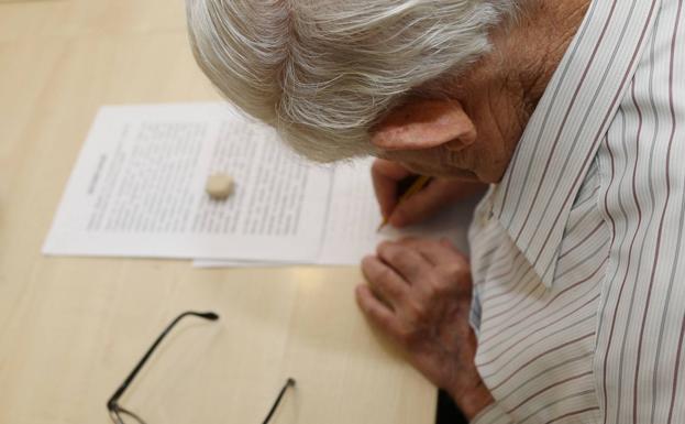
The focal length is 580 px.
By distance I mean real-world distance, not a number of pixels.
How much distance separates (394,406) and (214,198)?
41 cm

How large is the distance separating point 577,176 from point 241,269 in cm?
46

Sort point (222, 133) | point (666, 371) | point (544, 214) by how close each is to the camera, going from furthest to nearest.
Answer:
point (222, 133), point (544, 214), point (666, 371)

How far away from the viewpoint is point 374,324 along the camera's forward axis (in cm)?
75

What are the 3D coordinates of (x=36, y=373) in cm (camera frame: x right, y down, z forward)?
(-41, 22, 78)

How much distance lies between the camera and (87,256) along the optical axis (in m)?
0.87

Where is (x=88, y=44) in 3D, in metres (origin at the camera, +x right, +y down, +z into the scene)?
(-0.49, -0.32, 1.12)

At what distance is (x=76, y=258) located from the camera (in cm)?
87

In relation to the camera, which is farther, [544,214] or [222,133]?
[222,133]

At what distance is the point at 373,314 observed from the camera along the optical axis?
740 mm

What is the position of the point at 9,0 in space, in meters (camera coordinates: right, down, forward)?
(-0.70, -0.45, 1.23)

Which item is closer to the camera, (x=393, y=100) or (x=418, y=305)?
(x=393, y=100)

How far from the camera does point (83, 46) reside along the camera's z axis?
1.12 metres

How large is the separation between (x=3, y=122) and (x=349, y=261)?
2.29ft

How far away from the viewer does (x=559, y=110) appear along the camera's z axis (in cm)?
58

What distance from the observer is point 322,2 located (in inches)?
18.7

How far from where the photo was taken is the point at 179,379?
2.45 feet

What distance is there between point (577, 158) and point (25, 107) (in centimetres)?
94

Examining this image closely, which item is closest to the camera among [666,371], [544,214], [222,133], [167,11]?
[666,371]

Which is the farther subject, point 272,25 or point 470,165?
point 470,165

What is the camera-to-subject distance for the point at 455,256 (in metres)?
0.78

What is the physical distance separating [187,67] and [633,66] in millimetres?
748

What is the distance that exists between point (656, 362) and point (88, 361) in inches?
26.5
